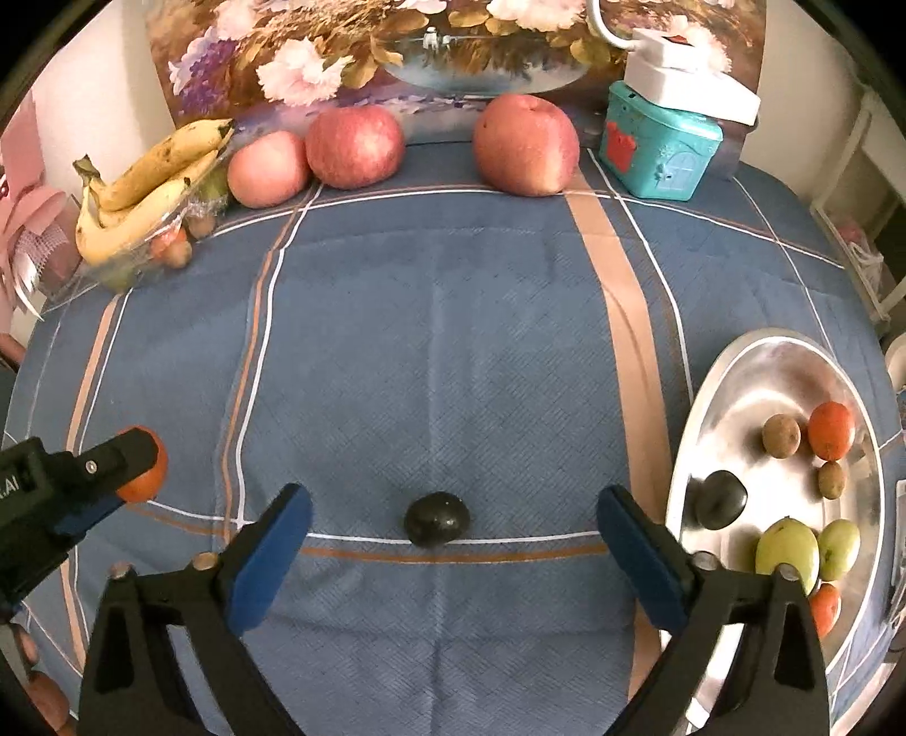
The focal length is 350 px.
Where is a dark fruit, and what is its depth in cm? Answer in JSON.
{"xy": [439, 517], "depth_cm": 12.1}
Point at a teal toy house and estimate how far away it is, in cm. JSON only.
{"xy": [656, 149], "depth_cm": 16.9}
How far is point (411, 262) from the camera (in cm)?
18.6
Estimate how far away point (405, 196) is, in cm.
21.4
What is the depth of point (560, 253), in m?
0.181
